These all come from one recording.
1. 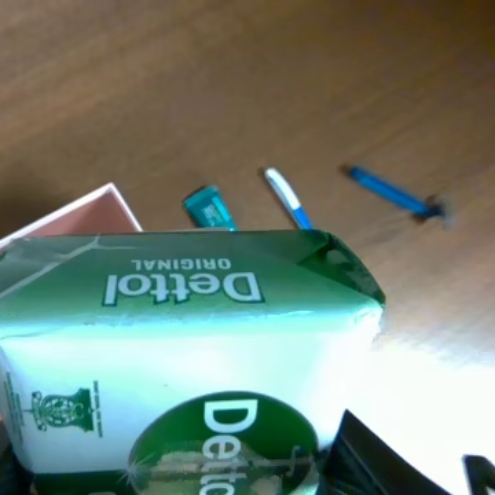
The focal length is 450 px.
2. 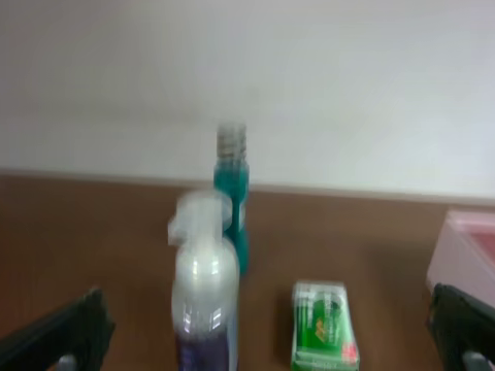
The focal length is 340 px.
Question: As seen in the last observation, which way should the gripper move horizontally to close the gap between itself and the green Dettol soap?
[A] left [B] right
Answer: B

